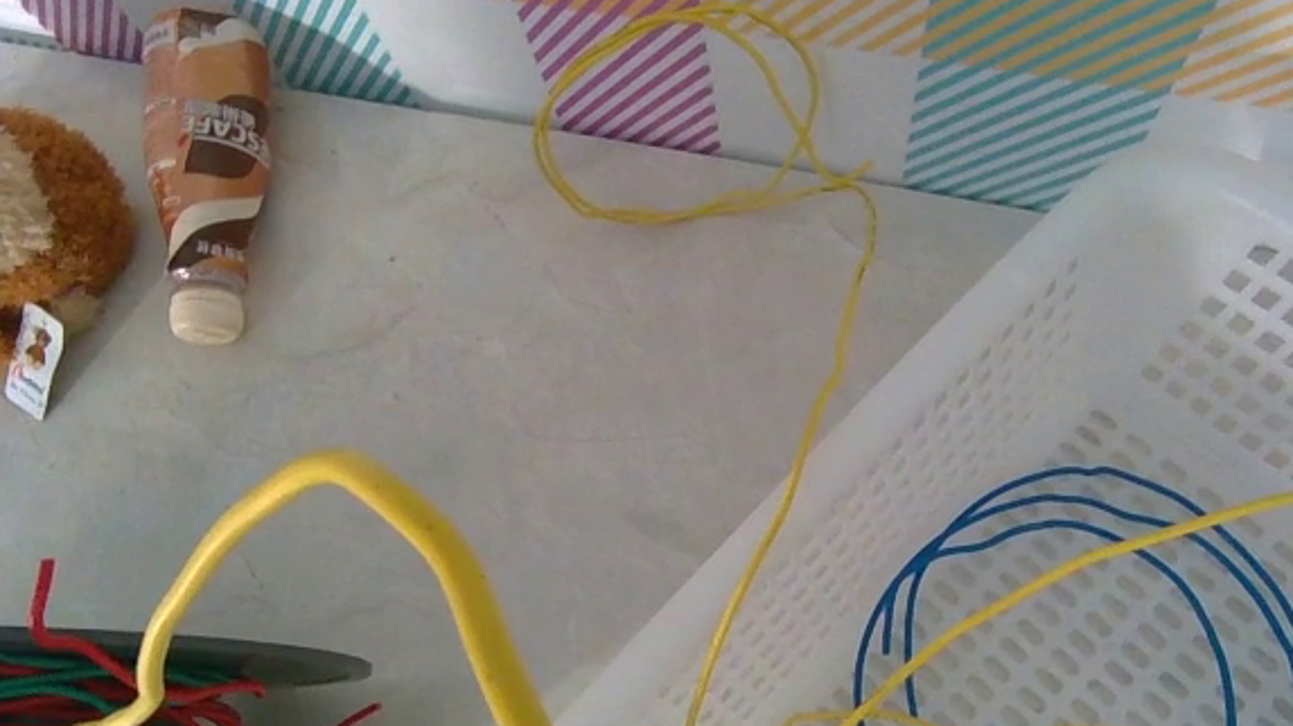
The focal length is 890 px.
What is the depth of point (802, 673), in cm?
33.5
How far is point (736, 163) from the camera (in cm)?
42.5
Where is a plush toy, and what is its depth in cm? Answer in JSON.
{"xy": [32, 213], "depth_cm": 41.3}
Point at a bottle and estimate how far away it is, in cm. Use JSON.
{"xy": [208, 64], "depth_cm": 43.3}
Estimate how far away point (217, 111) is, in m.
0.43
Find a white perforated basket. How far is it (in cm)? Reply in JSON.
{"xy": [1176, 334], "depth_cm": 31.8}
